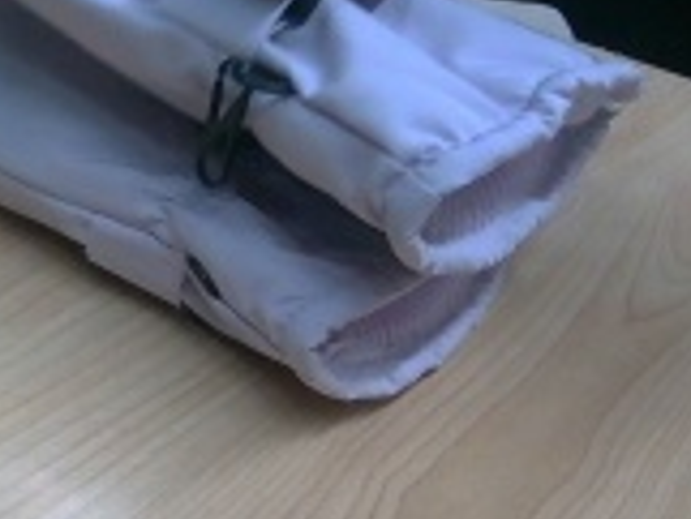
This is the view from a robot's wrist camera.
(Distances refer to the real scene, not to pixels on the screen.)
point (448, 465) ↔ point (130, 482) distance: 0.067 m.
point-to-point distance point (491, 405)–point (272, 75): 0.090 m.
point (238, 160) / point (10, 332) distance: 0.065 m.
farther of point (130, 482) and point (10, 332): Point (10, 332).
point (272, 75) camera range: 0.197 m.
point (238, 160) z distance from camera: 0.215 m.
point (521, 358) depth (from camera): 0.241 m.
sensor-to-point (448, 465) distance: 0.200 m.
